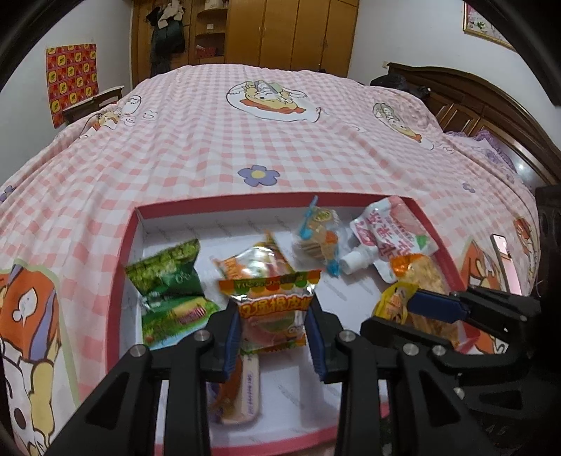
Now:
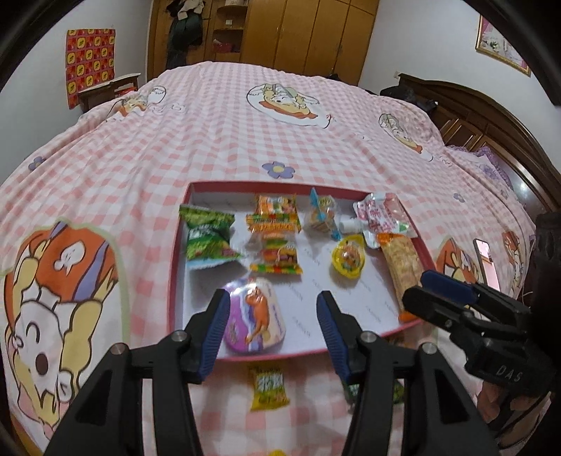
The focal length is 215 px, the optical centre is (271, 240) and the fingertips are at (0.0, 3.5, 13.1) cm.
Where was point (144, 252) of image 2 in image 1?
[90, 302]
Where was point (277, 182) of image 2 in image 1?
[254, 194]
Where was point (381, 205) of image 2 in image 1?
[387, 217]
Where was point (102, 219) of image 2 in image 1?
[54, 259]
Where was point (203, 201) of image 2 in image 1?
[159, 229]
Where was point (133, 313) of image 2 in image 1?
[81, 384]
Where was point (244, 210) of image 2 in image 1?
[213, 235]
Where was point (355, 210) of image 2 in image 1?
[354, 231]
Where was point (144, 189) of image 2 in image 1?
[94, 219]
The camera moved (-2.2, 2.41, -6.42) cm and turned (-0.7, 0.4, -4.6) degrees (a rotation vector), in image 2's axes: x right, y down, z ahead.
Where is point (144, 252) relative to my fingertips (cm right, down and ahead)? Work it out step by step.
In image 1: (90, 302)
Lens distortion: too large to triangulate
Depth: about 18.0 cm
Right of the camera: about -12.2 cm
Down from the camera: about 1.1 cm
Offset = (right, down, depth) - fingertips = (-12.2, 1.1, 18.0) - (0.0, 3.5, 13.1) = (-12.2, -2.4, 4.9) cm
Between the fingers? no
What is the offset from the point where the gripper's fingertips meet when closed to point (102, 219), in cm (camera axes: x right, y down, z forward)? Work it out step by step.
In image 1: (54, 259)
Lens distortion: too large to triangulate
Depth: about 19.1 cm
Right of the camera: about -19.5 cm
Down from the camera: about -2.4 cm
Offset = (right, down, depth) - fingertips = (-19.5, -2.4, 19.1) - (0.0, 3.5, 13.1) = (-19.5, -5.9, 6.0) cm
Between the fingers? no
